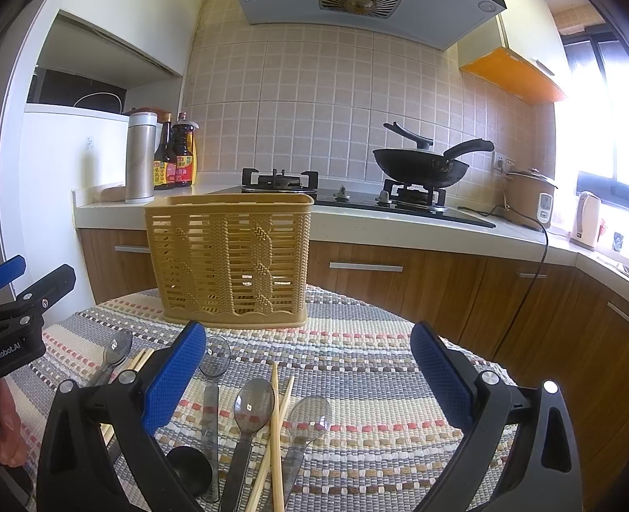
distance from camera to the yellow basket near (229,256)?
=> 24.5 cm.
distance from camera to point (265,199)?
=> 29.3 cm.
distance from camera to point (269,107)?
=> 86.3 cm.
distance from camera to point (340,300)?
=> 34.7 cm.
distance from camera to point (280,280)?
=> 26.4 cm.
